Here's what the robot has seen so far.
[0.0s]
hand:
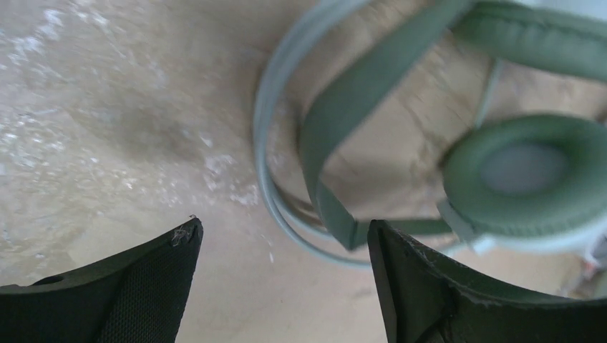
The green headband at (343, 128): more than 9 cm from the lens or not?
Yep.
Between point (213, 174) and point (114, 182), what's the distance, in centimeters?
5.2 cm.
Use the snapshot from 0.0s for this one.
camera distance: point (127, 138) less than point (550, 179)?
Yep.
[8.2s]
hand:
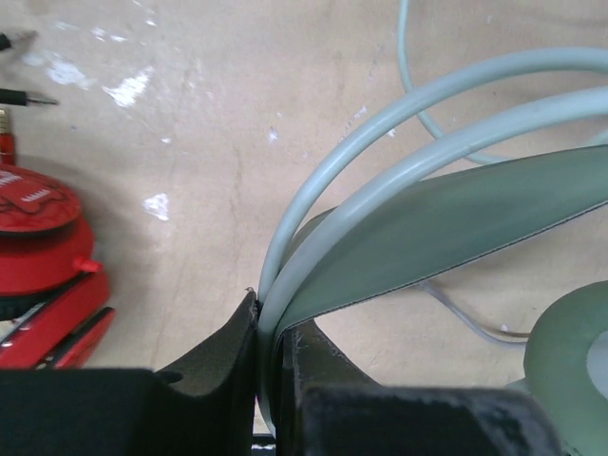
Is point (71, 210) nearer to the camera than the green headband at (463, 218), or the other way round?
The green headband at (463, 218).
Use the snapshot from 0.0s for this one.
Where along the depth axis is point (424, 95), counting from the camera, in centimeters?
21.7 cm.
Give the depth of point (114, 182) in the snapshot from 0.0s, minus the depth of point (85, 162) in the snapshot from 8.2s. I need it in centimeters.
-8.3 cm.
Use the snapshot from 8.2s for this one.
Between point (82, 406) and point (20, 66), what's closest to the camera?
Point (82, 406).
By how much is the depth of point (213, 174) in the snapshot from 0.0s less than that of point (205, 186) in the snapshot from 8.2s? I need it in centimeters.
7.1 cm.
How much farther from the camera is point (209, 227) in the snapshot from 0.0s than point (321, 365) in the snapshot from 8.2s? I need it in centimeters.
11.2 cm.
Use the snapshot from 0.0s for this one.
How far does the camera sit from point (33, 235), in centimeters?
16.0 cm.
